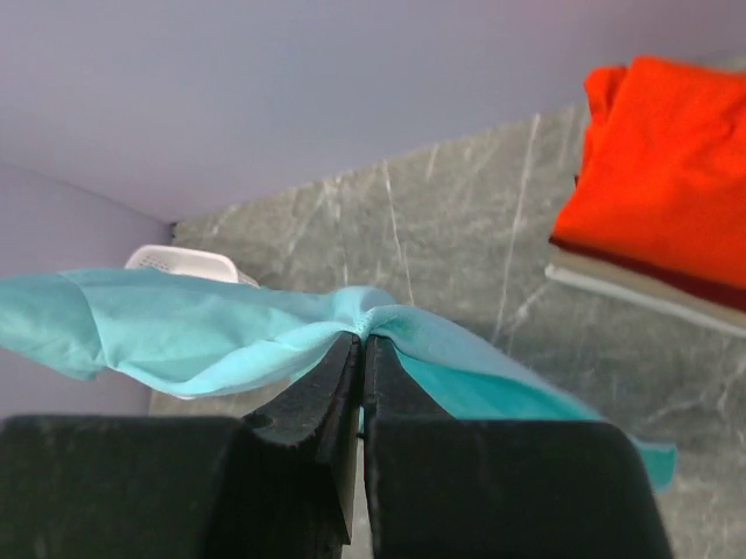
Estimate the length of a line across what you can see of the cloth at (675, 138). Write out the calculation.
Actual size ≈ 18.8 cm
Edge pixels: (648, 264), (691, 66)
Apparent size = √((691 - 648)² + (264 - 66)²) = 203 px
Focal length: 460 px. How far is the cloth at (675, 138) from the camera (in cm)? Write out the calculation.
Distance = focal length × actual size / apparent size = 460 × 18.8 / 203 = 42.6 cm
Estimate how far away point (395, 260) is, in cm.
68.4
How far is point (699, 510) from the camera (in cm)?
43.5
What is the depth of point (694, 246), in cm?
39.2
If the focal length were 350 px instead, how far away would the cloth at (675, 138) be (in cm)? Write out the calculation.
Distance = focal length × actual size / apparent size = 350 × 18.8 / 203 = 32.4 cm
